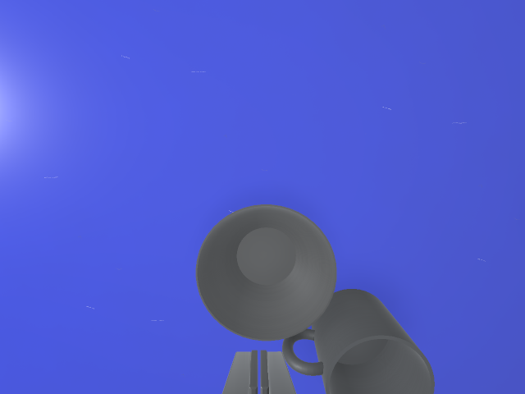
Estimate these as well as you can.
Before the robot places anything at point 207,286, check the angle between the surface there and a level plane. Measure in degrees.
66 degrees
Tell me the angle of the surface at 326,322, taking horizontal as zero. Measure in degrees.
89 degrees
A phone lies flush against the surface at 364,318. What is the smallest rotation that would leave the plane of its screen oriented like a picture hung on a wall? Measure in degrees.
1 degree
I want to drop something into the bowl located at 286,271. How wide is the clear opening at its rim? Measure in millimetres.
119 mm
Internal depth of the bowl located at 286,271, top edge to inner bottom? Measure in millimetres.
53 mm
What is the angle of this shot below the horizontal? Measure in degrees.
83 degrees
